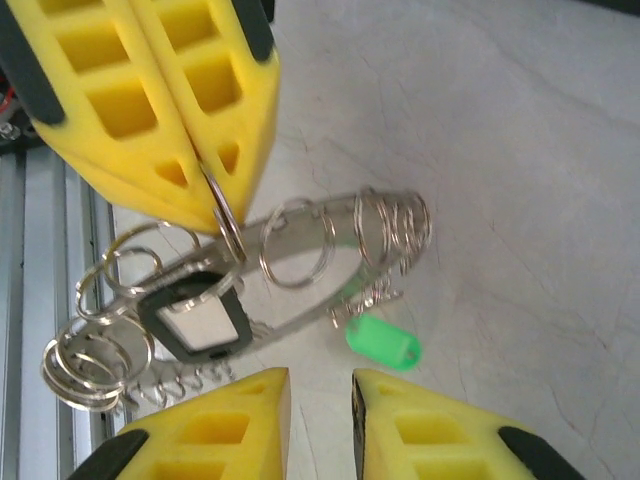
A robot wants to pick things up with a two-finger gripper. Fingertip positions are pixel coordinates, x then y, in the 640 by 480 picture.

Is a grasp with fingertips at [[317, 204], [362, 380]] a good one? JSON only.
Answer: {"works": false, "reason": "misses"}

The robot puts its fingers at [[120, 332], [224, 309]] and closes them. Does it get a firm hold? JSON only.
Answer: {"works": false, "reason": "finger_hits_object"}

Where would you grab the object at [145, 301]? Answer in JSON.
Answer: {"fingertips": [[146, 239], [157, 442]]}

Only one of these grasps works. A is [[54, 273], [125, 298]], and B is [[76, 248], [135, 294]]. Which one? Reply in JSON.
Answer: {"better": "A", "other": "slips"}

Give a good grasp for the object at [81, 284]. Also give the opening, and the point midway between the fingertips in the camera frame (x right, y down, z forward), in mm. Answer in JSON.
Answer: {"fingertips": [[70, 280], [110, 287]], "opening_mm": 29, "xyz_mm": [-147, 28, 256]}

